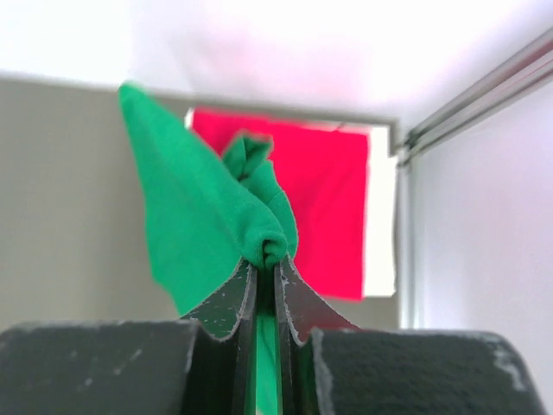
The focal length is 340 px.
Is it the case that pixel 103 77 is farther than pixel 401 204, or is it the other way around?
pixel 401 204

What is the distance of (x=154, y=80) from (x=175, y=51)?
0.075 meters

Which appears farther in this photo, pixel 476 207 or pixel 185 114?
pixel 185 114

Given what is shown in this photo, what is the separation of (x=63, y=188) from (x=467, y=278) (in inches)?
19.25

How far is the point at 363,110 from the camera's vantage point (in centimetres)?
45.7

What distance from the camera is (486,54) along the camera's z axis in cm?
32.6

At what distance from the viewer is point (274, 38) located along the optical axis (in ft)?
1.057

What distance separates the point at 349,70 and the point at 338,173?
11.9cm

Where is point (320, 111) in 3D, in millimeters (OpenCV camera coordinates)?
(60, -137, 466)

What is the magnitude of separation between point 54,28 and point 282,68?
0.227 m

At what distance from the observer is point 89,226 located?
405 mm

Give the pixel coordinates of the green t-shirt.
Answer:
(186, 216)

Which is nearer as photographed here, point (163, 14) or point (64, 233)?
point (163, 14)

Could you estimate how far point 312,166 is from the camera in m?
0.415

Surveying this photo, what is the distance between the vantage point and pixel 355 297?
39.7cm

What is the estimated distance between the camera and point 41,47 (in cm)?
35.7

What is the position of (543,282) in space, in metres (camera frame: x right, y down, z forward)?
(0.233, 0.063, 0.292)

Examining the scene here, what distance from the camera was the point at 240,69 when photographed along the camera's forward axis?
37.8 cm
